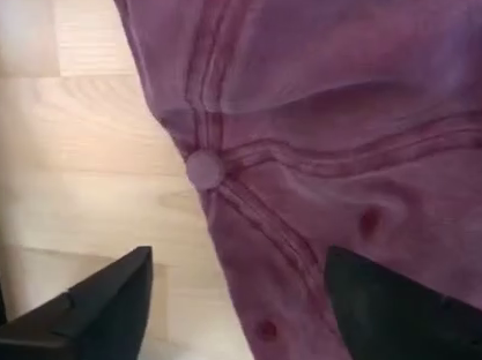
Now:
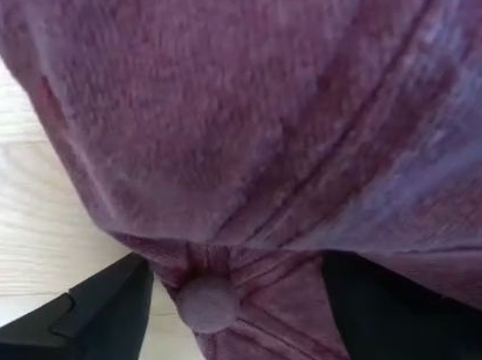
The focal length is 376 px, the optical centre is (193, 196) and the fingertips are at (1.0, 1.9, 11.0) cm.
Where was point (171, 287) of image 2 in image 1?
[184, 156]
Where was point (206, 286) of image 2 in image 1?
[203, 155]
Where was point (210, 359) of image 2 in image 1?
[205, 209]
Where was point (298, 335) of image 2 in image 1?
[270, 212]
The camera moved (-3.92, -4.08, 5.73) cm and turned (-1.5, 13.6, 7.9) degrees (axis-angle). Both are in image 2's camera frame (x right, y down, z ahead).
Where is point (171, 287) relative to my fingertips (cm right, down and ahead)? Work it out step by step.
Same point in image 1: (184, 156)
Lens distortion: small
Without the rotation = (184, 156) rotated by (1.5, -13.6, -7.9) degrees = (86, 152)
Parallax in y = 152 - 287 = -135 px
Pixels from centre = 152 - 196 = -44 px
Depth = (focal length * move down - pixels from centre * move ahead) / parallax = (376 * (-4.08) - (-44) * 5.73) / (-135) = (-1534.08 - (-252.12)) / (-135) = -1281.96 / (-135) = 9.5 cm
Right of the camera = (x - centre x) * depth / focal length = (171 - 193) * 9.5 / 376 = -0.6 cm
Down from the camera = (y - centre y) * depth / focal length = (287 - 196) * 9.5 / 376 = 2.3 cm
Offset = (right, down, depth) - fingertips = (-0.6, 2.3, 9.5) - (1.0, 1.9, 11.0) = (-1.6, 0.4, -1.5) cm
Between the fingers? yes
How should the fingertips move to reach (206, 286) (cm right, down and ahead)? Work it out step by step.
Same point in image 1: (203, 155)
Lens distortion: small
Without the rotation = (203, 155) rotated by (1.5, -13.6, -7.9) degrees = (106, 149)
Parallax in y = 149 - 286 = -137 px
Pixels from centre = 149 - 196 = -47 px
Depth = (focal length * move down - pixels from centre * move ahead) / parallax = (376 * (-4.08) - (-47) * 5.73) / (-137) = (-1534.08 - (-269.31)) / (-137) = -1264.77 / (-137) = 9.2 cm
Right of the camera = (x - centre x) * depth / focal length = (206 - 193) * 9.2 / 376 = 0.3 cm
Down from the camera = (y - centre y) * depth / focal length = (286 - 196) * 9.2 / 376 = 2.2 cm
Offset = (right, down, depth) - fingertips = (0.3, 2.2, 9.2) - (1.0, 1.9, 11.0) = (-0.7, 0.3, -1.8) cm
Between the fingers? yes
